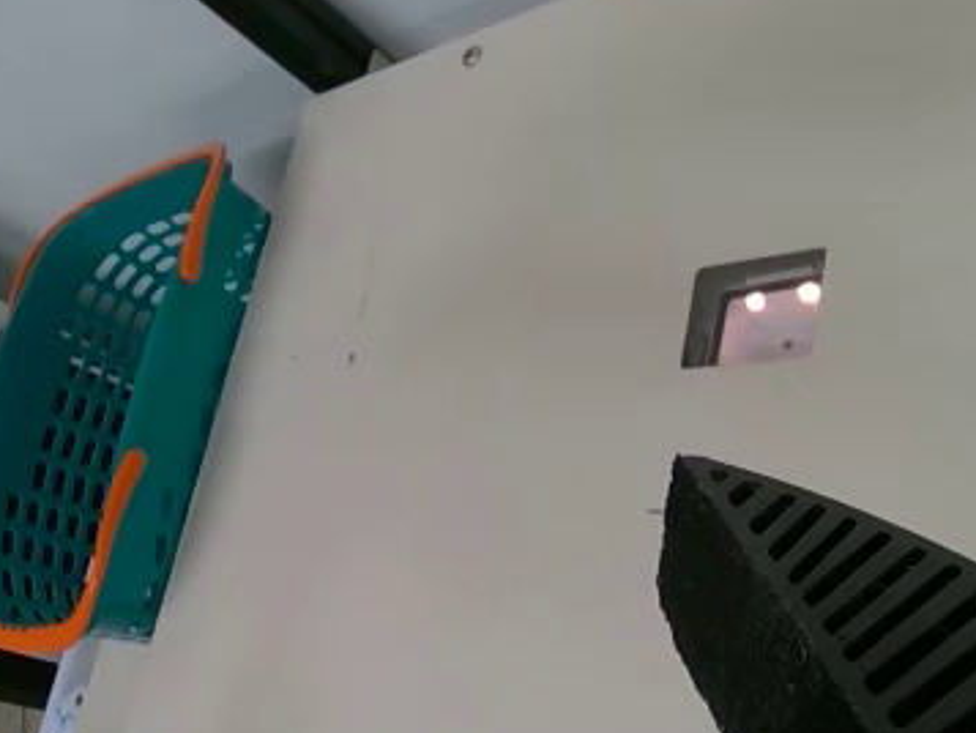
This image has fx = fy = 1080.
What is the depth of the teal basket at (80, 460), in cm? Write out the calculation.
Physical size ≈ 39.6 cm
Edges: (25, 652), (164, 166)
Size in pixels = sqrt((164 - 25)^2 + (652 - 166)^2) = 505 px
Depth = focal length * physical size / size in pixels = 1080 * 39.6 / 505 = 84.7 cm
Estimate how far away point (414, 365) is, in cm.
62.4
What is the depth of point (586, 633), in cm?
48.3
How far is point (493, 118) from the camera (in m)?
0.644
